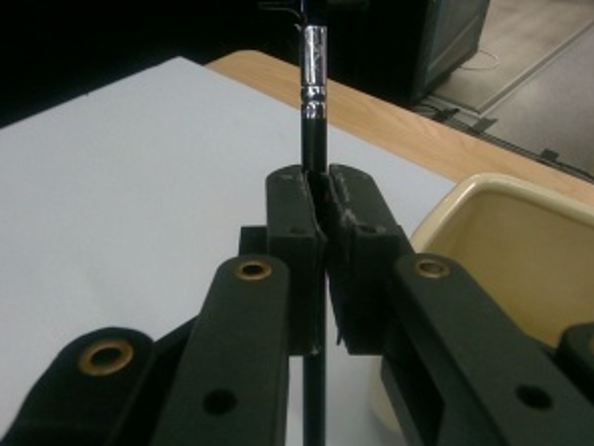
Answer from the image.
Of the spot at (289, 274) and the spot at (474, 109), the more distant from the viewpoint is the spot at (474, 109).
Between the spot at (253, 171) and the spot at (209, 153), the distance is 0.05 m.
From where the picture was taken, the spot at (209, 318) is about 0.06 m away.
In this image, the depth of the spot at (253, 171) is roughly 0.36 m.
